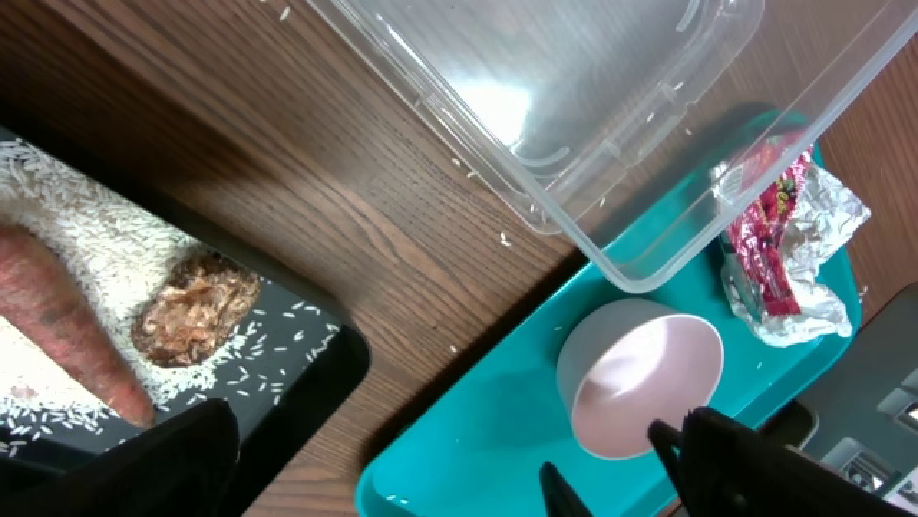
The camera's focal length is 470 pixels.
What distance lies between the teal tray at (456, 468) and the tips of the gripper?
Around 28.9 cm.
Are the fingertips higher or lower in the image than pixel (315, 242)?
Lower.
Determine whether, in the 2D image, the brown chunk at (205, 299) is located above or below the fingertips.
Above.
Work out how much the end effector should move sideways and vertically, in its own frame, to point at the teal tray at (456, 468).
Left by 0.2 cm / down by 22.7 cm.
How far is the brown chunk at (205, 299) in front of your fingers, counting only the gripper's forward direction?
Around 11.7 cm.
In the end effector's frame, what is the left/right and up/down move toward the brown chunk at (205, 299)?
Left by 11.9 cm / down by 4.0 cm.
